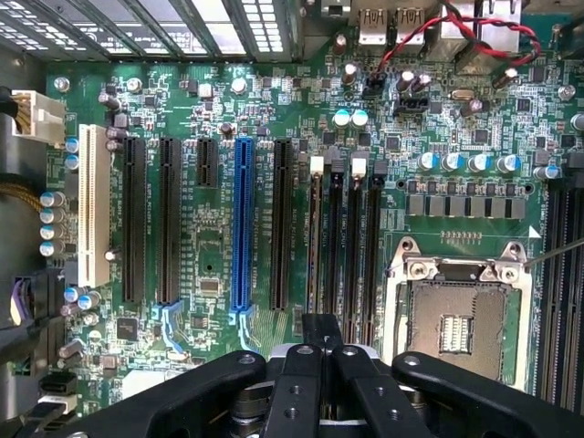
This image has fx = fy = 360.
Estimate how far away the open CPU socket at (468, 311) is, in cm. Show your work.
Physical size ≈ 7.7 cm
Edges: (385, 305), (529, 316)
Apparent size = √((529 - 385)² + (316 - 305)²) = 144 px
Distance = focal length · physical size / apparent size = 360 · 7.7 / 144 = 19.2 cm
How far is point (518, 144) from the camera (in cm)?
18.7
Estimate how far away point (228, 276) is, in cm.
20.0
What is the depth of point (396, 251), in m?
0.192
